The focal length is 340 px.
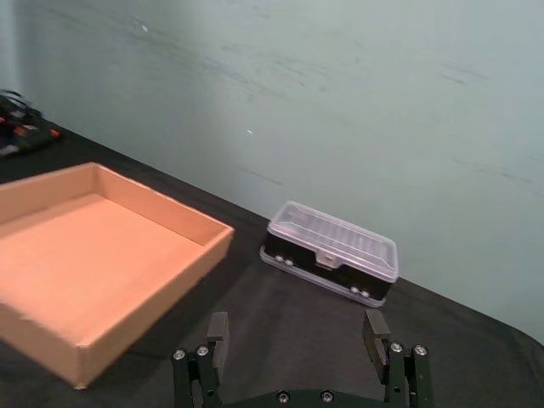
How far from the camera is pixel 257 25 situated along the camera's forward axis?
682 millimetres

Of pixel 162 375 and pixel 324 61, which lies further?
pixel 324 61

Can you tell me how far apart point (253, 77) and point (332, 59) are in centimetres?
17.2

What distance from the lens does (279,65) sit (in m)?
0.690

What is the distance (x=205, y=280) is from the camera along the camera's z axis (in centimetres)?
34.5

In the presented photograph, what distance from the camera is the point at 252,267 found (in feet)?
1.274

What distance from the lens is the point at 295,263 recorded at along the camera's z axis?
15.30 inches

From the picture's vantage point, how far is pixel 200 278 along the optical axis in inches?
13.44

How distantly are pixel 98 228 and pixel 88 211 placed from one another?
0.120 ft

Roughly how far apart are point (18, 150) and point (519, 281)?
0.884 meters

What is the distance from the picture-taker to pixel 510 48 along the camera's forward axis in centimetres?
54.3

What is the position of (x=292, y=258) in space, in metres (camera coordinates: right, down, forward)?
(0.025, 0.062, 0.387)

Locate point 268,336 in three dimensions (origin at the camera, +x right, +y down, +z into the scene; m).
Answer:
(-0.003, 0.120, 0.304)

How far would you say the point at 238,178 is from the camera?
31.95 inches

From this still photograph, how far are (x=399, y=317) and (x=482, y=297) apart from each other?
421mm

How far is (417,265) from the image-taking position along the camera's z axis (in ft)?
2.353

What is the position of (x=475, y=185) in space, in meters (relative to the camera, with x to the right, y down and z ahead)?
(0.384, -0.036, 0.625)

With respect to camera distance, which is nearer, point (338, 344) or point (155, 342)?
point (155, 342)

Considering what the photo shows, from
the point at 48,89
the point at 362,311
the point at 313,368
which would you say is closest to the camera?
the point at 313,368

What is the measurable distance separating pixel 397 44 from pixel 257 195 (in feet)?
1.408

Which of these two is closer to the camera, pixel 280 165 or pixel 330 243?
pixel 330 243

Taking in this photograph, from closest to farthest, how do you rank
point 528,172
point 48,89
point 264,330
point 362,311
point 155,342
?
point 155,342 < point 264,330 < point 362,311 < point 528,172 < point 48,89

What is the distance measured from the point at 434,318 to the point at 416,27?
0.486m
